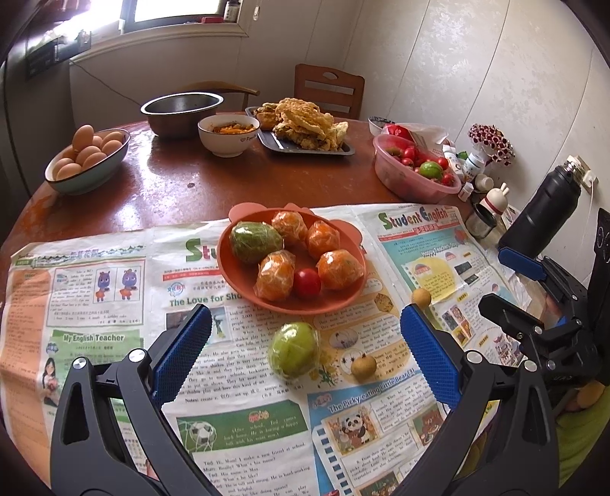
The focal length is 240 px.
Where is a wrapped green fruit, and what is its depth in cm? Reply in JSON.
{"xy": [256, 242], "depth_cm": 22.2}
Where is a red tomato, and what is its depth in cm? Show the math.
Location: (307, 282)
Opposite edges: (305, 299), (309, 268)
Span in the image = √((309 - 305)² + (299 - 268)²) = 31 px
Real span ≈ 3.1 cm
Depth = focal length × real span / span in the image = 240 × 3.1 / 31 = 24.0 cm
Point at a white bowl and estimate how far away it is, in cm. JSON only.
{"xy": [229, 136], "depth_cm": 33.7}
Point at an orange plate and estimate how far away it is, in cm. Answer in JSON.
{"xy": [240, 275], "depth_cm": 22.6}
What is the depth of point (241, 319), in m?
0.206
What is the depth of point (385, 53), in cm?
87.6
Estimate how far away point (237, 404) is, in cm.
15.3
